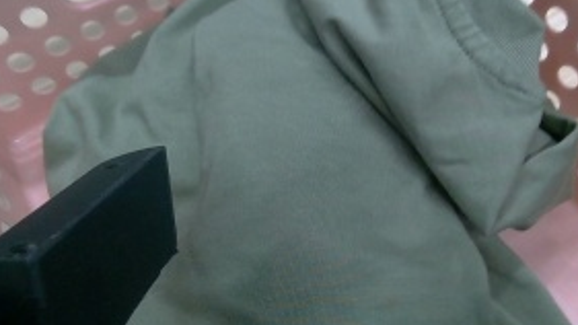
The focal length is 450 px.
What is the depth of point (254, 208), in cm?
13.1
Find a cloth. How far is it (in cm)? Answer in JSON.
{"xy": [332, 87], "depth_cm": 15.2}
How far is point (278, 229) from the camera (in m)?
0.127
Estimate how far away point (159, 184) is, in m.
0.085
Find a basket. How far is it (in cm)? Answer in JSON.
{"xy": [9, 40], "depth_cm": 17.4}
